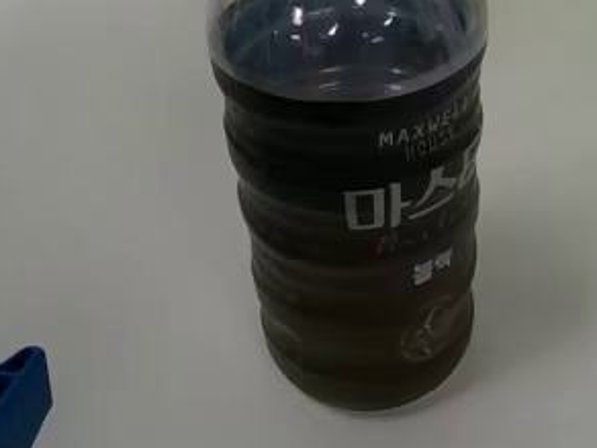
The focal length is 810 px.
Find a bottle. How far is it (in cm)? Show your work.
Pixel: (346, 50)
Endpoints: (215, 73), (479, 73)
Size in the image = 479 - 215 = 264 px
Actual size: about 6.2 cm
Depth = focal length * actual size / size in the image = 810 * 6.2 / 264 = 19.0 cm
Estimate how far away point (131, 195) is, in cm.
33.6
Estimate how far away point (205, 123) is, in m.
0.374
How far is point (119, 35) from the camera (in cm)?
44.8
